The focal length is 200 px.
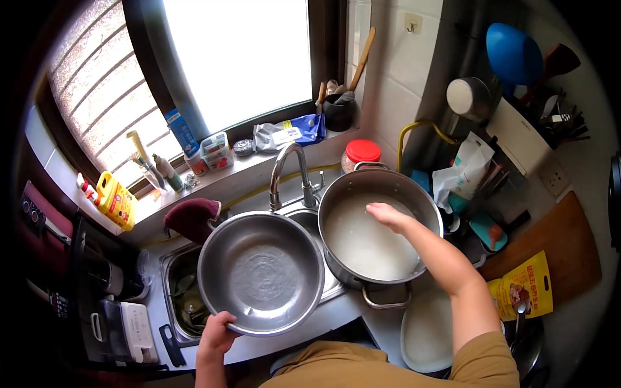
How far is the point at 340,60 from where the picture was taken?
1.893ft

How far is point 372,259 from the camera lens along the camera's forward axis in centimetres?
51.2

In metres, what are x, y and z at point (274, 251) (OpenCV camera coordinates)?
(-0.122, 0.130, 0.495)

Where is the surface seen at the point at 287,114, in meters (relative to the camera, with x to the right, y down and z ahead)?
(-0.125, -0.325, 0.683)

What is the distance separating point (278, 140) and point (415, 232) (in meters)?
0.513

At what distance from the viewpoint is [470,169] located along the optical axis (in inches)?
17.27

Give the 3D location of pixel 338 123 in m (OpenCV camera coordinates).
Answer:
(0.064, -0.294, 0.705)

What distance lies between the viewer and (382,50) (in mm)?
449

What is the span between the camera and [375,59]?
0.478 meters

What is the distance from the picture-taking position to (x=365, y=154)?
1.975 ft

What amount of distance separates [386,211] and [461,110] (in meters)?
0.306

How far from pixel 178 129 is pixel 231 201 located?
33.1cm

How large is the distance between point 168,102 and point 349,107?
61.2cm

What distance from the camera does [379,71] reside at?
1.695 feet

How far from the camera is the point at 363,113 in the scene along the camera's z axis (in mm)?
654

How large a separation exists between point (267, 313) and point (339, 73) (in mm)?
794

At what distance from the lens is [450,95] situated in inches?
13.40
